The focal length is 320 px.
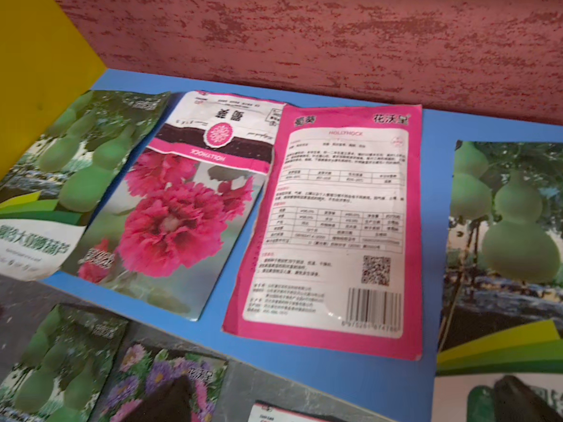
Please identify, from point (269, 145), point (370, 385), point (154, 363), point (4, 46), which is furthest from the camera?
point (154, 363)

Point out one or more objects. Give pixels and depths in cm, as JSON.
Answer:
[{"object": "pink bag", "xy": [330, 231], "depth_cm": 20.3}]

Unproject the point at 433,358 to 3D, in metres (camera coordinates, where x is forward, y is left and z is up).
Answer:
(0.155, -0.079, -0.072)

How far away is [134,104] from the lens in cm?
32.5

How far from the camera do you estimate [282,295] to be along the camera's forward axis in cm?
19.2

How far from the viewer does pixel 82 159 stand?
0.297m

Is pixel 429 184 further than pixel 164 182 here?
No

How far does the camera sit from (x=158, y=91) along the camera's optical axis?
32.8 centimetres

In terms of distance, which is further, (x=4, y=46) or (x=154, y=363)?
(x=154, y=363)

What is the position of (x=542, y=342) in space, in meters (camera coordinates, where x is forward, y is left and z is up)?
(0.139, -0.130, -0.061)

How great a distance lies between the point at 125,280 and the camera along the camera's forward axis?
0.747 feet

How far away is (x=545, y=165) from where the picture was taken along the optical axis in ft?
0.592

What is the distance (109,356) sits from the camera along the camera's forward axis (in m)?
0.363

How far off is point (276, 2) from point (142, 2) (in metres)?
0.200

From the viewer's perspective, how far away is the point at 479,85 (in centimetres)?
34.6

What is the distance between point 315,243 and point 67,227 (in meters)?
0.188

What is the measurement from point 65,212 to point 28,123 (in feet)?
0.357

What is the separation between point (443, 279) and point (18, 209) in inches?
12.52
